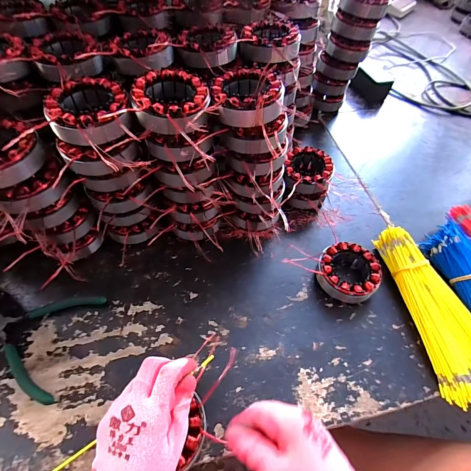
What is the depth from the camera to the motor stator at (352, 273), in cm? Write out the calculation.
Edge pixels: (314, 273), (382, 273)
Actual span across the line of sight ≈ 10.1 cm
Span in the image = 382 - 314 = 68 px
Focal length ≈ 300 px
Depth = focal length * actual span / span in the image = 300 * 10.1 / 68 = 44.6 cm
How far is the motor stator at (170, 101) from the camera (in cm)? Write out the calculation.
Edge pixels: (131, 99), (210, 99)
Actual span across the line of sight ≈ 9.1 cm
Span in the image = 210 - 131 = 79 px
Depth = focal length * actual span / span in the image = 300 * 9.1 / 79 = 34.6 cm
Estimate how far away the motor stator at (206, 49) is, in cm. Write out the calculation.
Edge pixels: (175, 45), (237, 45)
Actual span across the line of sight ≈ 9.1 cm
Span in the image = 237 - 175 = 62 px
Depth = focal length * actual span / span in the image = 300 * 9.1 / 62 = 44.0 cm
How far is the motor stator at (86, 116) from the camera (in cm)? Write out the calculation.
Edge pixels: (44, 114), (130, 114)
Actual span across the line of sight ≈ 9.7 cm
Span in the image = 130 - 44 = 86 px
Depth = focal length * actual span / span in the image = 300 * 9.7 / 86 = 33.8 cm
